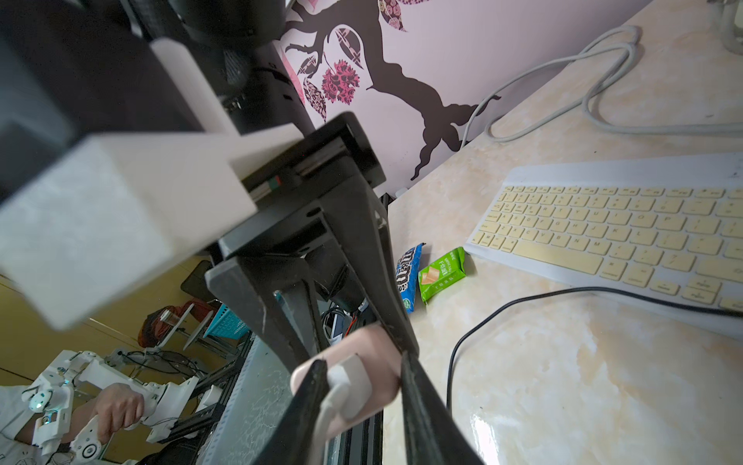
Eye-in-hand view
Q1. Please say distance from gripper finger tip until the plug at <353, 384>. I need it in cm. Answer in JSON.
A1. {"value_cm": 0.7}

